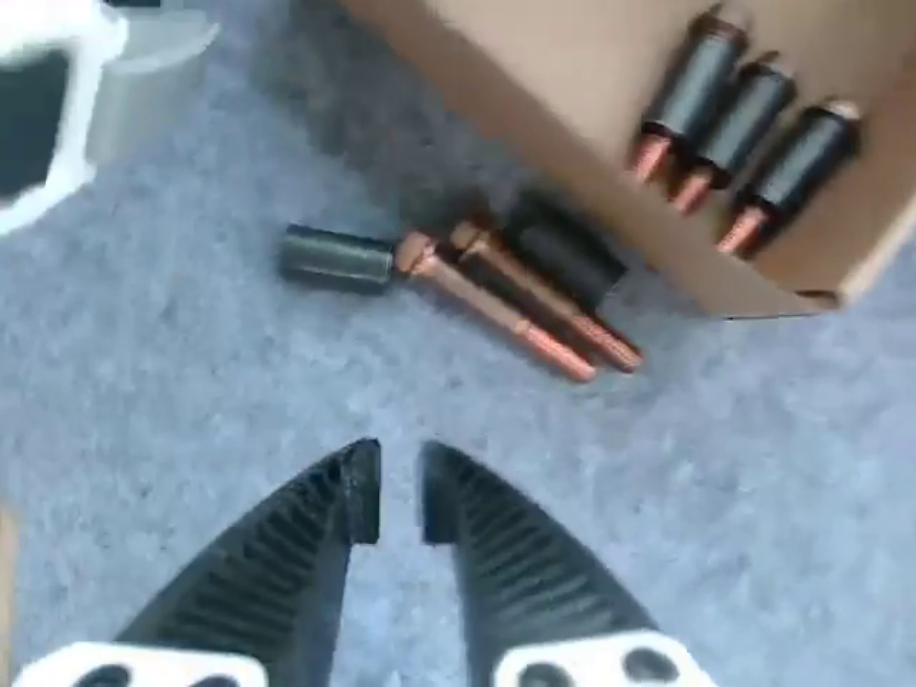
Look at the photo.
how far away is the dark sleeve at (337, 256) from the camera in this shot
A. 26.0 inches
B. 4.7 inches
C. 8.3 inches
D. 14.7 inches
C. 8.3 inches

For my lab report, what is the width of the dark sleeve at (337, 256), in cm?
1.5 centimetres

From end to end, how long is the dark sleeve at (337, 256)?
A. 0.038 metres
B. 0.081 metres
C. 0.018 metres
A. 0.038 metres

